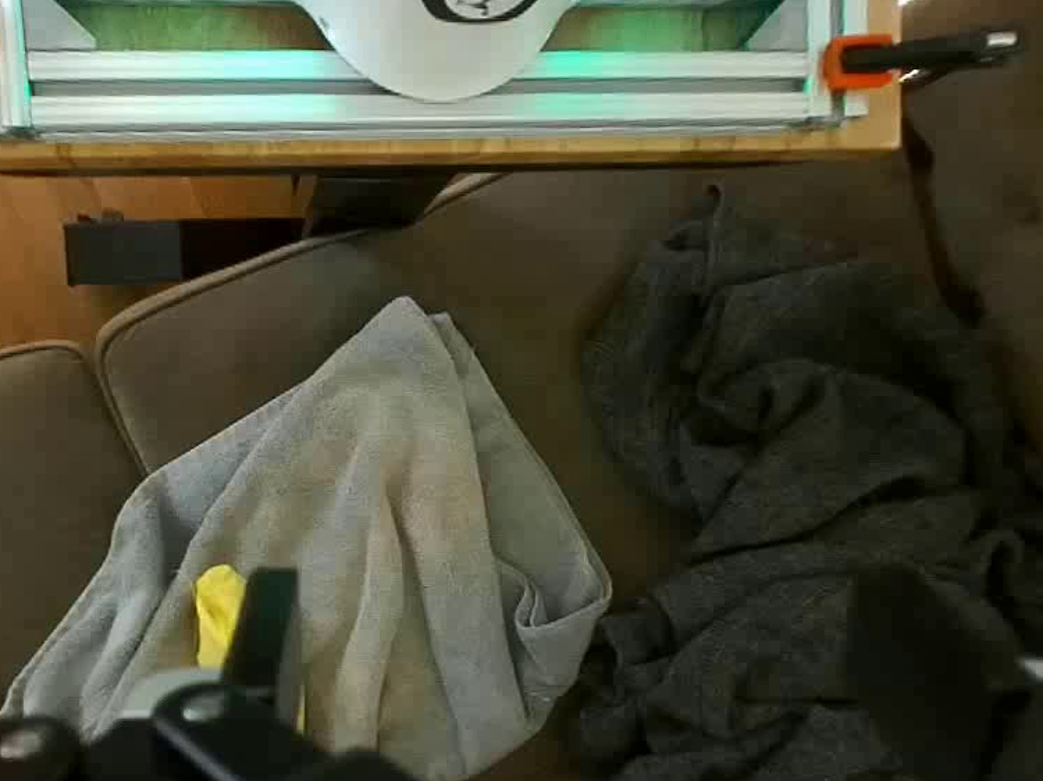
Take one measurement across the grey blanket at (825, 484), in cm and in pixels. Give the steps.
True span ≈ 47.6 cm
Edge pixels: (581, 702), (981, 346)
Span in pixels = √((981 - 581)² + (702 - 346)²) = 535 px
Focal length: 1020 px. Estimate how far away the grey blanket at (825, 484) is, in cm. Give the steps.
Distance from the camera = focal length · true span / span in pixels = 1020 · 47.6 / 535 = 90.8 cm
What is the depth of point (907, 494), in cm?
89.3
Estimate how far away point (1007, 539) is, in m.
0.900
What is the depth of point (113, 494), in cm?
92.4
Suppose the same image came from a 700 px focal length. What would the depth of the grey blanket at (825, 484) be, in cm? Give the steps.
Distance from the camera = focal length · true span / span in pixels = 700 · 47.6 / 535 = 62.3 cm
